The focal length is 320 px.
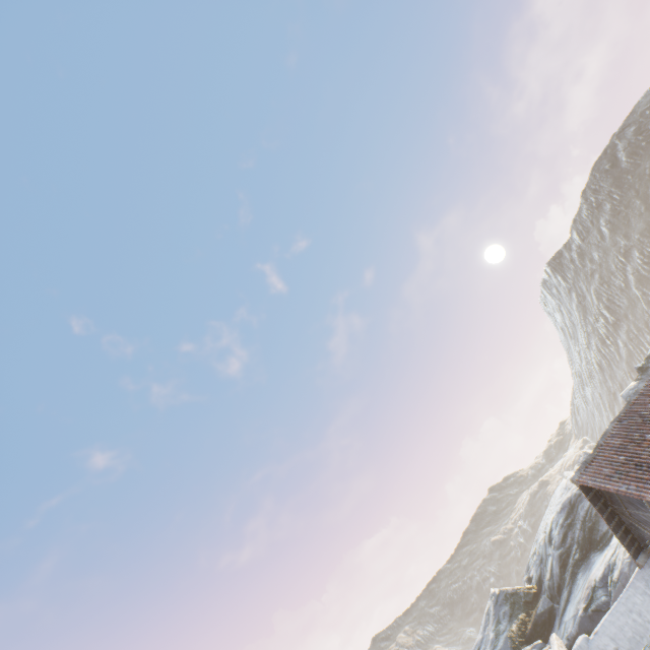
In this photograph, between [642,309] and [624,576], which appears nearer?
[624,576]

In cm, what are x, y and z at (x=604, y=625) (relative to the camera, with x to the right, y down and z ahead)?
(1085, 1164, 1260)

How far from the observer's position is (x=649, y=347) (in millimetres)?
75375

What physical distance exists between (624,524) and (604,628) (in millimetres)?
3908

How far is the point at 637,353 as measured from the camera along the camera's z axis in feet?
260

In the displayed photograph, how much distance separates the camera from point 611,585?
1730 cm

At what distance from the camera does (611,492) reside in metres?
12.7

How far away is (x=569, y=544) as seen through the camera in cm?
2445

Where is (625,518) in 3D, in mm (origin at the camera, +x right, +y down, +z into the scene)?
(11925, 7688, 12914)

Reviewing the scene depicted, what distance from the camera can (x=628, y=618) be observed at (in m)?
12.5

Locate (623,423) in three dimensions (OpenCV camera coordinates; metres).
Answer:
(12.71, 4.18, 13.86)

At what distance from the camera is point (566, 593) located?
22.6 meters

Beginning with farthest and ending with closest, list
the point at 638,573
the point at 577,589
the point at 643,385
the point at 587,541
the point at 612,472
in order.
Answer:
1. the point at 587,541
2. the point at 577,589
3. the point at 643,385
4. the point at 638,573
5. the point at 612,472

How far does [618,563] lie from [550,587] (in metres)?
10.6

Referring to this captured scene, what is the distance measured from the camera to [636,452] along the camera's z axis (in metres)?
12.2

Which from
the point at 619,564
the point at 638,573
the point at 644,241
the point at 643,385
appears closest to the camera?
the point at 638,573

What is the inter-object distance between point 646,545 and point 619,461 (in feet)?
12.6

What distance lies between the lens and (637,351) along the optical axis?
7912 centimetres

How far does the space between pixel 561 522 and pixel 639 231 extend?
85.8m

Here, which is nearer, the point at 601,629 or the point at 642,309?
the point at 601,629

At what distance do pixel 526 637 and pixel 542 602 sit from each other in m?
2.55

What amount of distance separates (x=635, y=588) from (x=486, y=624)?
19681mm

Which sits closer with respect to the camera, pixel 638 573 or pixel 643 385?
pixel 638 573
